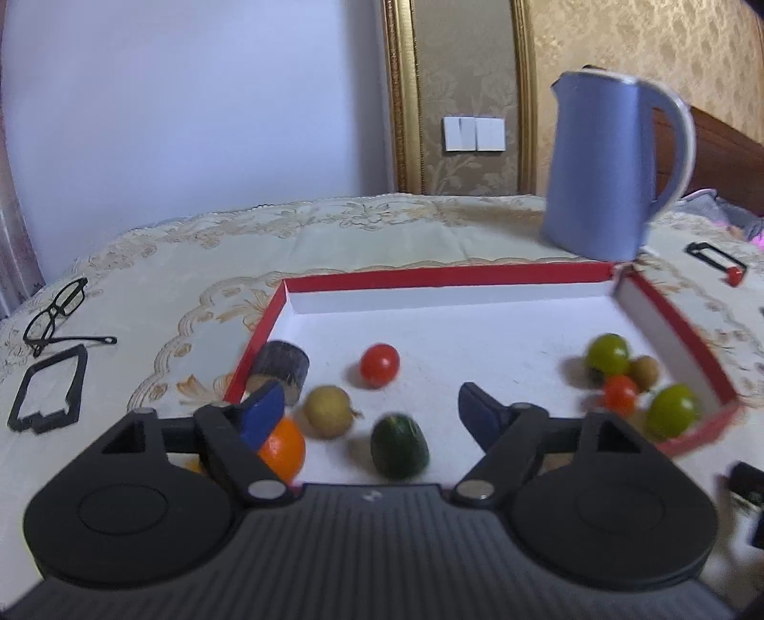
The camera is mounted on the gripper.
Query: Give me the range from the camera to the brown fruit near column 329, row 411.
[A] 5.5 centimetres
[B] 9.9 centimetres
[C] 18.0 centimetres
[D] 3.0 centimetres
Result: [C] 18.0 centimetres
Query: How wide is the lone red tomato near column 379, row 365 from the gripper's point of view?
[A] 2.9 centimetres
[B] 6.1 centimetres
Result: [A] 2.9 centimetres
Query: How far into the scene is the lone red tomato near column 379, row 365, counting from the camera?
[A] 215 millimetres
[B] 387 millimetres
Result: [A] 215 millimetres
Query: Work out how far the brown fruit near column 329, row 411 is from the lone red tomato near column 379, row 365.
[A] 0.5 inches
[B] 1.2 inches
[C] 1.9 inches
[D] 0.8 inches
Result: [C] 1.9 inches
